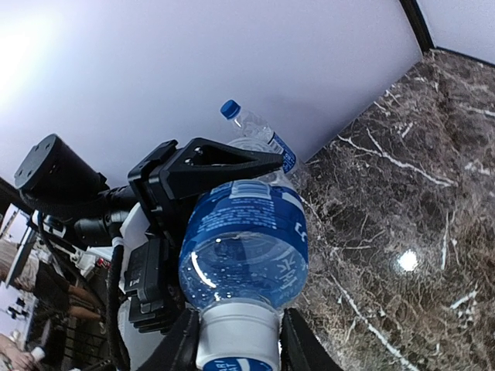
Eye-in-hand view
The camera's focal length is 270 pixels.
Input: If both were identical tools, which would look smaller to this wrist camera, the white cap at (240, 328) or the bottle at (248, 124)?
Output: the bottle
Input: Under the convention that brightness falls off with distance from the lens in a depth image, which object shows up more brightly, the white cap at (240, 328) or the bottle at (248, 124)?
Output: the white cap
